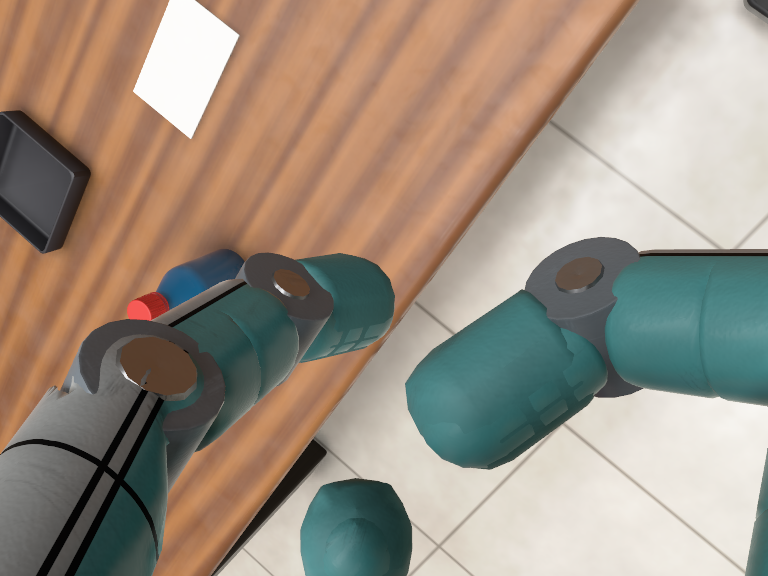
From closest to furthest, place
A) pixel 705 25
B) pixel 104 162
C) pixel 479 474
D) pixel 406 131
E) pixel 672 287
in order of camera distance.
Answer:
pixel 672 287 → pixel 406 131 → pixel 104 162 → pixel 705 25 → pixel 479 474

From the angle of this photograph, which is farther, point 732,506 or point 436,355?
point 732,506

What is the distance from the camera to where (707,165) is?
1.288 m

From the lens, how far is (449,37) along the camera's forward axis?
0.635m

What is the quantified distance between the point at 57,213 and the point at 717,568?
1.470 meters

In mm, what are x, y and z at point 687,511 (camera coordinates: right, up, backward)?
(650, -479, -1496)

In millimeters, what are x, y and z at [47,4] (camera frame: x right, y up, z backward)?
(-387, 326, -803)

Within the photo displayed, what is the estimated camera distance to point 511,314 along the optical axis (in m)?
0.093

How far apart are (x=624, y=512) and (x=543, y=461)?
8.02 inches

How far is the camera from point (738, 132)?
1.253 metres

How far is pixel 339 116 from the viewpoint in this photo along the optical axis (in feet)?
2.297

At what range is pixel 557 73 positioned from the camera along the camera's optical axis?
23.93 inches

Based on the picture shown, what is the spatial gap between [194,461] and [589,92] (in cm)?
97.0

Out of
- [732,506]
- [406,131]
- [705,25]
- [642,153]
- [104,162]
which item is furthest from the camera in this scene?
[732,506]

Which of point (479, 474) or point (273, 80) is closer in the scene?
point (273, 80)

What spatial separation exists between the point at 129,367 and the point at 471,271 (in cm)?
147.0

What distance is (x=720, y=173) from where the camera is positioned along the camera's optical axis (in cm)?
128.3

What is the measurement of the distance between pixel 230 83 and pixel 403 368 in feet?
3.413

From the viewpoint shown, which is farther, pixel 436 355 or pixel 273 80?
pixel 273 80

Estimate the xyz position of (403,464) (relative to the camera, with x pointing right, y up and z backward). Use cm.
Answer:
(4.9, -44.3, -175.3)

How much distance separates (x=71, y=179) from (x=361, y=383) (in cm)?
102.6

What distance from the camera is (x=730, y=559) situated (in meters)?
1.489

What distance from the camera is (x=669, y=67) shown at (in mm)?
1266
